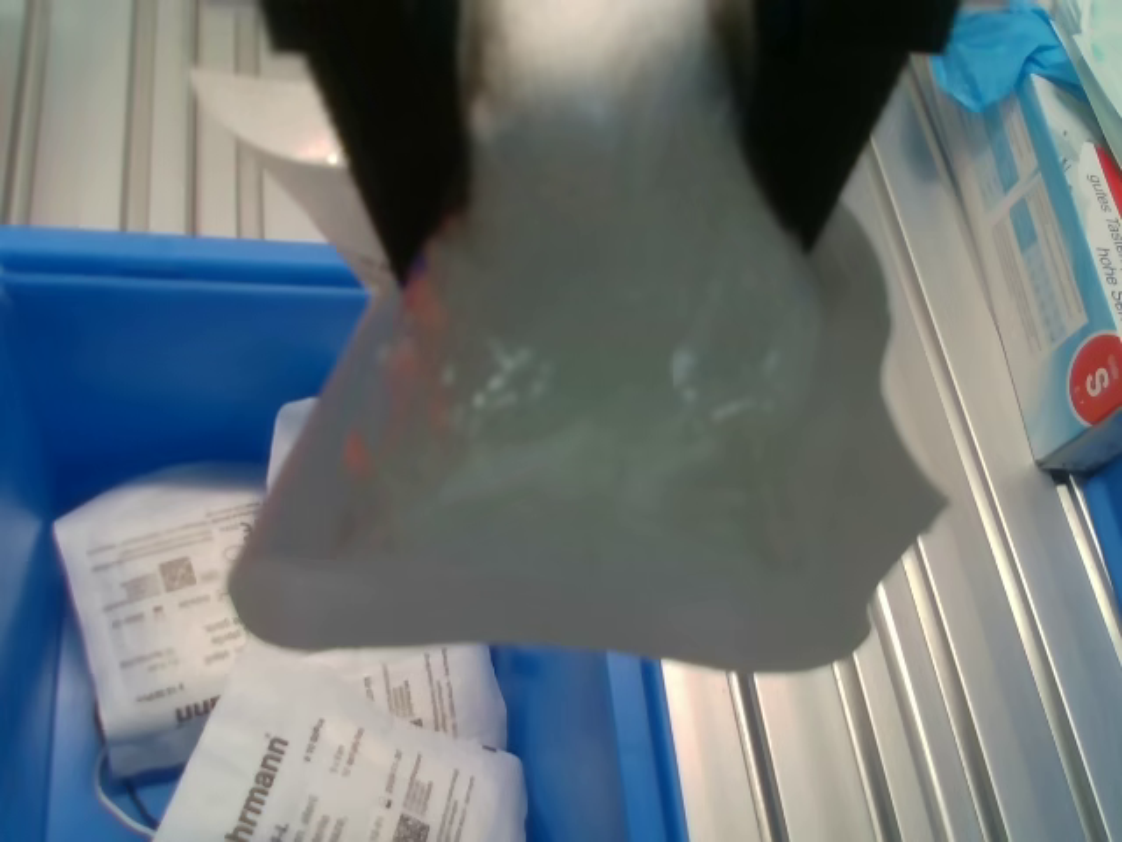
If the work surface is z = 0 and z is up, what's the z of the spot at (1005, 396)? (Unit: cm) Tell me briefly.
It's 0.0 cm up.
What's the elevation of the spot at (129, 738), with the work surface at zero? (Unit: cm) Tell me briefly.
It's 2.0 cm up.
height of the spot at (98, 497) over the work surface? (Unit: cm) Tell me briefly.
Its height is 2.9 cm.
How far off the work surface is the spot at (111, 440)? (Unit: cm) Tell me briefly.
Its height is 4.9 cm.
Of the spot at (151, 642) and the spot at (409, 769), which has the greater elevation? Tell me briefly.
The spot at (409, 769) is higher.
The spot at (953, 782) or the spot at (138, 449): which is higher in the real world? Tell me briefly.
It's the spot at (138, 449).
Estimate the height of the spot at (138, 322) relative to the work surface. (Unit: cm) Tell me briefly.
Its height is 10.6 cm.
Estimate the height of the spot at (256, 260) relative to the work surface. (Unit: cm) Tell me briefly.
It's 12.6 cm up.
